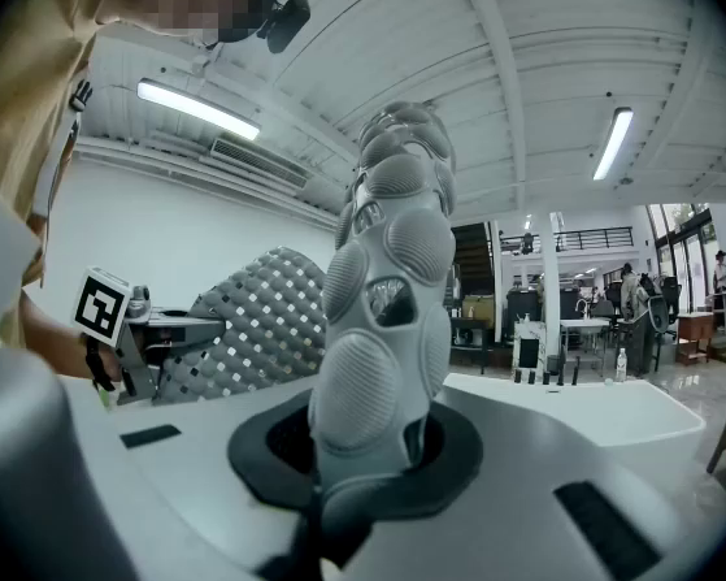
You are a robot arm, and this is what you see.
the spot at pixel (x=333, y=217) camera range (metres): 3.32
range to the spot at pixel (x=324, y=230) (metres): 3.74
farther from camera (the spot at pixel (x=243, y=156) vs the spot at pixel (x=329, y=190)): spot at pixel (x=329, y=190)
